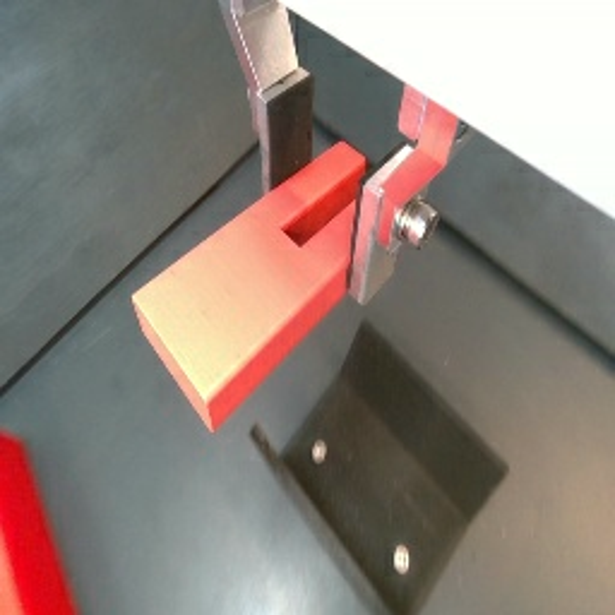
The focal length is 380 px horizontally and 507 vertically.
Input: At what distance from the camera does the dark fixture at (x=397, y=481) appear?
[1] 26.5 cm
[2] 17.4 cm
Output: [1]
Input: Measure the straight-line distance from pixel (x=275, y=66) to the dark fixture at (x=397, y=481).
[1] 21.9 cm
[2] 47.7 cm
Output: [1]
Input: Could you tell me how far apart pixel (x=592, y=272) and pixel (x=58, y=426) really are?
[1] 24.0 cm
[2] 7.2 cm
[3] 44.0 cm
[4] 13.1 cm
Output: [3]
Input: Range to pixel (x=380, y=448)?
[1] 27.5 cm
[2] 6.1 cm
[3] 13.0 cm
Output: [1]
